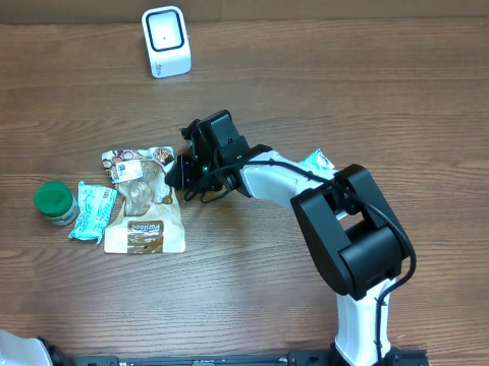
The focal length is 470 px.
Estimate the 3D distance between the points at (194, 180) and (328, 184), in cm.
35.2
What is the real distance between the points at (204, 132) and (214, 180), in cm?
9.2
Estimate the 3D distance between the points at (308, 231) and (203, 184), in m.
0.347
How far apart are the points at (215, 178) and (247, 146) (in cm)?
8.6
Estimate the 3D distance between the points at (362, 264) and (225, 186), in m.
0.290
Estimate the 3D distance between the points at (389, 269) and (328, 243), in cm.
9.2
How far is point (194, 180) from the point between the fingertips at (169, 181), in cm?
10.4
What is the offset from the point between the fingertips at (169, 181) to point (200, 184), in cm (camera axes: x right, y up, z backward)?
5.9, -0.6, 9.4
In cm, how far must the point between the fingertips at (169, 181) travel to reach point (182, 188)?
11.2
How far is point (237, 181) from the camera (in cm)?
72.8
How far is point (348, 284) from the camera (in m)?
0.506
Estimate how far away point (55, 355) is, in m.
0.695
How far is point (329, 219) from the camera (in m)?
0.513
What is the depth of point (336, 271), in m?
0.513
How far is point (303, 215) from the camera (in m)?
0.519
